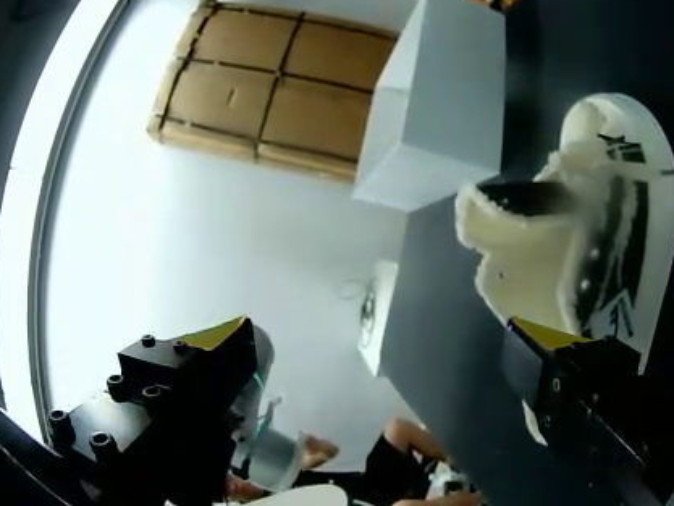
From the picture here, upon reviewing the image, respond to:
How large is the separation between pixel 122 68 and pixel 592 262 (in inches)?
85.37

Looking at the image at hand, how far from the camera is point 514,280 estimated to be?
214mm

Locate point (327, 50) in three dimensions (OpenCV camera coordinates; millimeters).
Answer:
(-71, -951, 1427)

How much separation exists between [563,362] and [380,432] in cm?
181.0

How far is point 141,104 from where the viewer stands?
148.0cm

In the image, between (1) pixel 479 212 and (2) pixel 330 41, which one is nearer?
(1) pixel 479 212

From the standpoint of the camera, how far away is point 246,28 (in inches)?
55.21

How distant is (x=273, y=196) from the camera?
1.543 metres

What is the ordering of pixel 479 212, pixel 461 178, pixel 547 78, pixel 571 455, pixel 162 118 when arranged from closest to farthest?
pixel 571 455 → pixel 479 212 → pixel 547 78 → pixel 461 178 → pixel 162 118

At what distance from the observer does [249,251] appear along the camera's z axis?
5.046ft

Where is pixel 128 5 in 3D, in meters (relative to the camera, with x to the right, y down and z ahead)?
(-1.426, -1.474, 1.453)

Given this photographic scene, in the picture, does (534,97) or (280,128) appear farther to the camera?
(280,128)

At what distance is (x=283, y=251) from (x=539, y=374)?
1.502 m

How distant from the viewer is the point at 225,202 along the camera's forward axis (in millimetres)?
1526

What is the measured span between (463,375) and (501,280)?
0.768 ft

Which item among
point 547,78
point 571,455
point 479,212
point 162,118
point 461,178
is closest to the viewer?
point 571,455

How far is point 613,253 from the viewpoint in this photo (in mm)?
144

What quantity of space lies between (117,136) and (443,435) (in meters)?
1.887

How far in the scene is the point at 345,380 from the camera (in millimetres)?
1593

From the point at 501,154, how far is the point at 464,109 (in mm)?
78

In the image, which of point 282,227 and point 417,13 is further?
point 282,227

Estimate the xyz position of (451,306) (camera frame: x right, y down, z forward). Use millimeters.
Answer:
(164, 81, 476)

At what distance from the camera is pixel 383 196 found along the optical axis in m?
0.667
